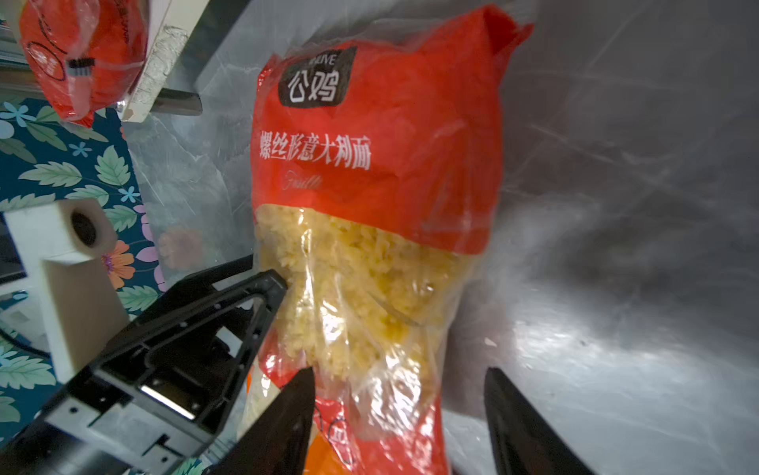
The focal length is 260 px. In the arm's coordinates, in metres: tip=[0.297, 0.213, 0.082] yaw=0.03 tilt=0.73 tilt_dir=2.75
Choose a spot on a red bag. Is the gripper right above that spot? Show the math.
Red bag: pixel (378, 164)
Where the gripper would land: (428, 348)
Gap right in the image ≈ -0.020 m
Gap up in the image ≈ 0.071 m
Image right, in the arm's axes = (cos(yaw), sin(yaw)) = (cos(0.03), sin(0.03)) = (1.000, 0.030)
Image up, in the arm's axes = (-sin(yaw), cos(yaw)) = (-0.030, 1.000)
Move = gap right * image right + gap up * image up = -0.020 * (1.000, 0.030) + 0.071 * (-0.030, 1.000) = (-0.022, 0.070) m
New position = tip + move = (0.297, 0.213) + (-0.022, 0.070) = (0.275, 0.283) m
Distance to move = sqrt((-0.022)^2 + 0.070^2) = 0.073 m
Lined up (within 0.02 m)? 0.073 >= 0.02, so no
